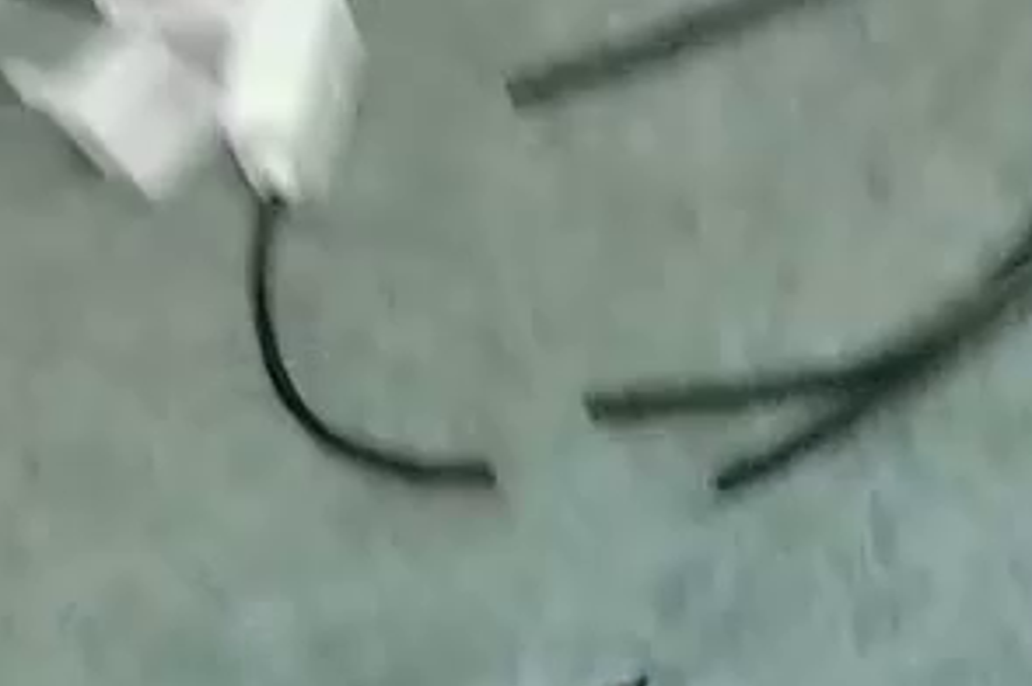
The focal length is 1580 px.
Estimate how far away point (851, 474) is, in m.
0.270
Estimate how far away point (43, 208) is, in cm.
41.1
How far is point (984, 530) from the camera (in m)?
0.254
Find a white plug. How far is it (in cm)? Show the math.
Position in the image: (295, 50)
Endpoints: (229, 63), (359, 92)
Size in pixels = sqrt((359 - 229)^2 + (92 - 63)^2) = 133 px
True size: about 3.3 cm
Depth = focal length * true size / size in pixels = 1580 * 3.3 / 133 = 39.2 cm
